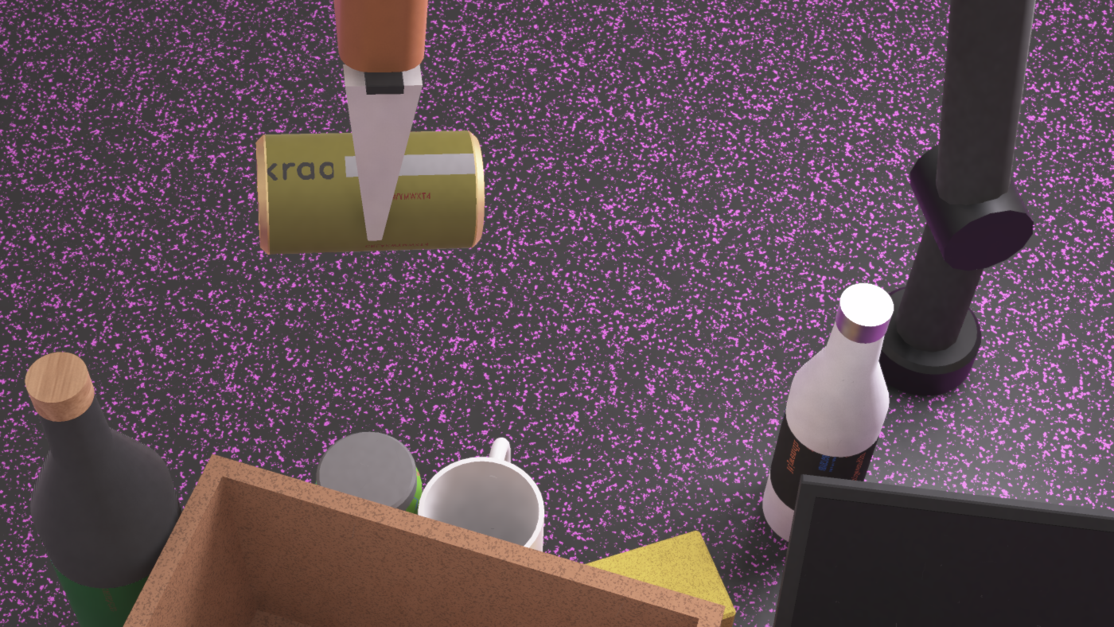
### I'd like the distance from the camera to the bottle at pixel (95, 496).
About 874 mm.

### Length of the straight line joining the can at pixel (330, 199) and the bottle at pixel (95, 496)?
198 mm

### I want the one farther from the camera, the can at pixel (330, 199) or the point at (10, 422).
It would be the point at (10, 422).

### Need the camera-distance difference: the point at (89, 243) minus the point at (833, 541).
It's 323 mm deeper.

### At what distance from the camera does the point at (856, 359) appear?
About 967 mm.

